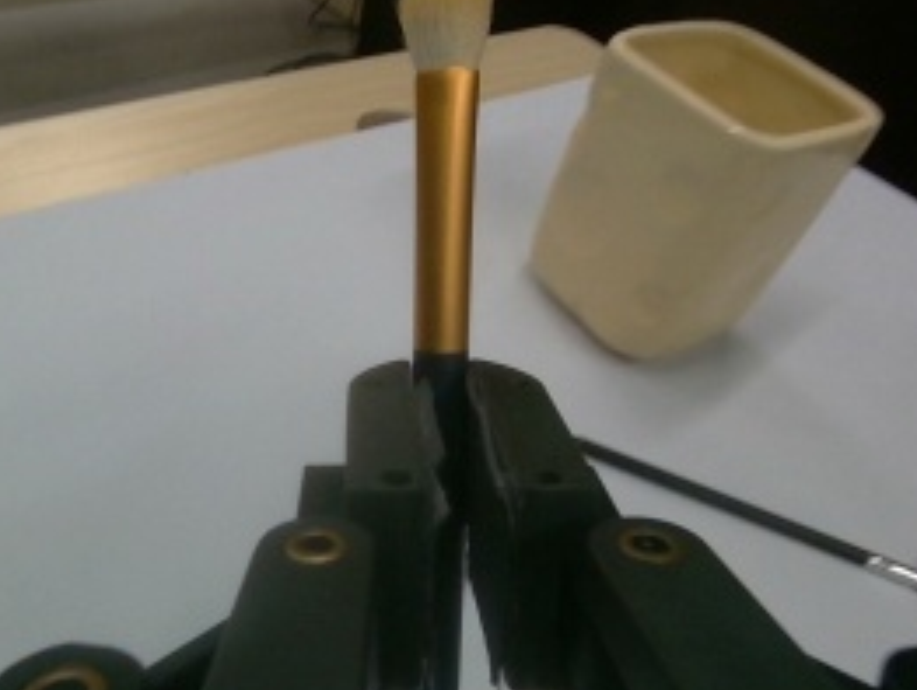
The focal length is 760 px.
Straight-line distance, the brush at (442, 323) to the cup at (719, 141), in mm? About 208mm, straight-line.
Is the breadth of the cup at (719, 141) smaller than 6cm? no
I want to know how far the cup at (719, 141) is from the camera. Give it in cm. Maybe 24.9cm.
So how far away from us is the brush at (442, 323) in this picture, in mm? Maybe 85mm.
